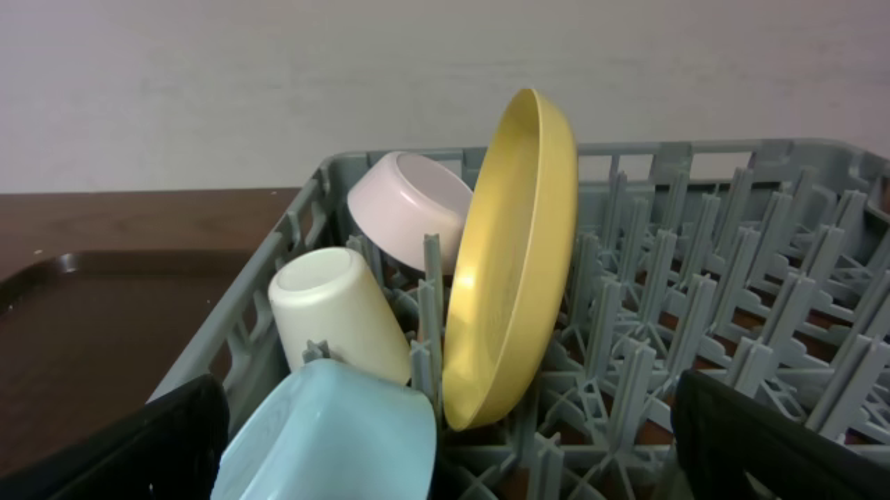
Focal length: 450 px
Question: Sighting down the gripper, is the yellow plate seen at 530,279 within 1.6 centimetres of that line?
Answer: No.

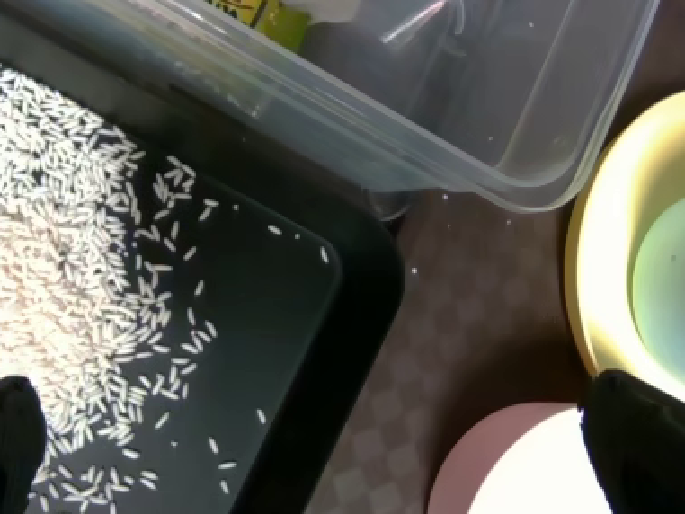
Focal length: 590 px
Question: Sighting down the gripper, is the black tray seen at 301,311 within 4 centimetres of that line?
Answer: No.

